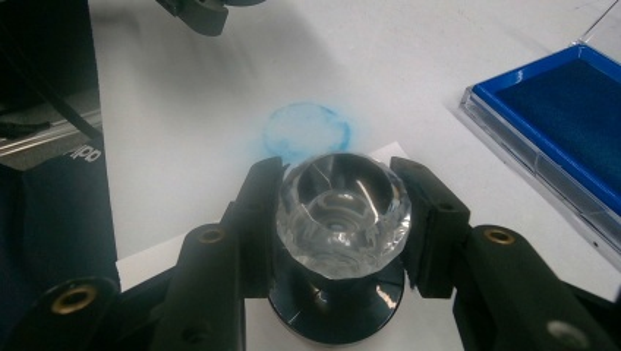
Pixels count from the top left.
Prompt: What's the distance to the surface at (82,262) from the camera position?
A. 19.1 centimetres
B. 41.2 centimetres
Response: A.

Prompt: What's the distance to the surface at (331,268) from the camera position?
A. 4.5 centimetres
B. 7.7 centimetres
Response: B.

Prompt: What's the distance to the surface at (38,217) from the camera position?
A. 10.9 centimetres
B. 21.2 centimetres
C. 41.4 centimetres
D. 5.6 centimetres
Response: B.

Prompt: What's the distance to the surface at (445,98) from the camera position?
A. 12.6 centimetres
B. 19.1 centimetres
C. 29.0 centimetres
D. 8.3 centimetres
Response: B.

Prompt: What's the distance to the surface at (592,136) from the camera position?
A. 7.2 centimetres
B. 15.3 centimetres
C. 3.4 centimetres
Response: B.

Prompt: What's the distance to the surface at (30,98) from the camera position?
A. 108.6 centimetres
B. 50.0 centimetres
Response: A.

